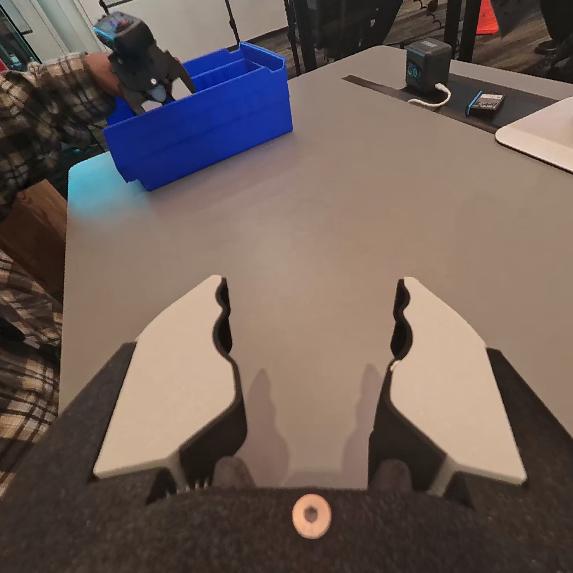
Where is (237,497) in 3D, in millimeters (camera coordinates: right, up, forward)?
(-8, -35, 50)

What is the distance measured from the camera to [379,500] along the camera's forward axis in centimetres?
4.8

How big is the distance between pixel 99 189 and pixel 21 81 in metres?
0.16

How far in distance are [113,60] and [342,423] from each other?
21.48 inches

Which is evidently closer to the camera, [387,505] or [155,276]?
[387,505]

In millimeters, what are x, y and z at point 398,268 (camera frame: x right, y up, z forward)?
(110, 16, 294)

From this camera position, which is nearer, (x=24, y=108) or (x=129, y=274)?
(x=129, y=274)

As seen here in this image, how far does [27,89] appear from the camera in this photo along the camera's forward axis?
481mm

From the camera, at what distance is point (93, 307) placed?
0.37m

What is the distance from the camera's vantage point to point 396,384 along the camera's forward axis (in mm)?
74

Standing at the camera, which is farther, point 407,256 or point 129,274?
point 129,274

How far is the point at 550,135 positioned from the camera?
367 mm

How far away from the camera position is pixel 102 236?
471 millimetres

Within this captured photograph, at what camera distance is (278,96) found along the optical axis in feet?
1.66

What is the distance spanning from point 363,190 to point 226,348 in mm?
341

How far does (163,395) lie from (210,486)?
0.02m

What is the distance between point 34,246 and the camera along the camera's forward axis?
2.513 feet

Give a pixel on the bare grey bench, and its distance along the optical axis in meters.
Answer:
(345,210), 0.374 meters
